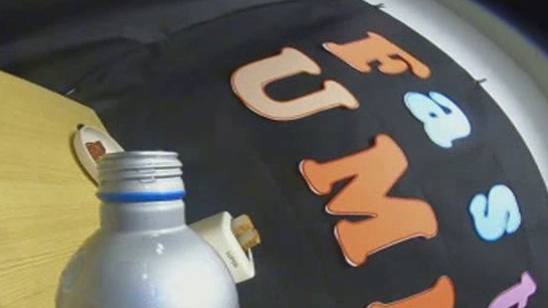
How far is the spot at pixel (323, 130) from me, looking through this camera in mm?

904mm

Not the pixel distance, the real one: how far is the spot at pixel (323, 130) from the spot at pixel (277, 187) in mm?

251mm

camera to the spot at pixel (277, 187) distance pls
Report lengths in mm.

854mm

